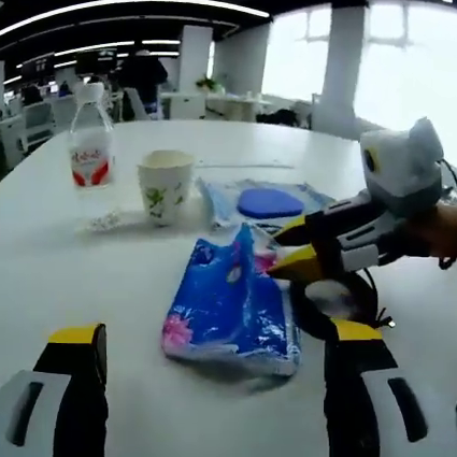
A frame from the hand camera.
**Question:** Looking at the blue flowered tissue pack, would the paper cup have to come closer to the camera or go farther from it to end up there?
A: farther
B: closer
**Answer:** B

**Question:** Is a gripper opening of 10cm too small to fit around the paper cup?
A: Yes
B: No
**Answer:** B

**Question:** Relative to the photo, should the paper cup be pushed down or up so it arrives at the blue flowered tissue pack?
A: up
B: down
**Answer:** B

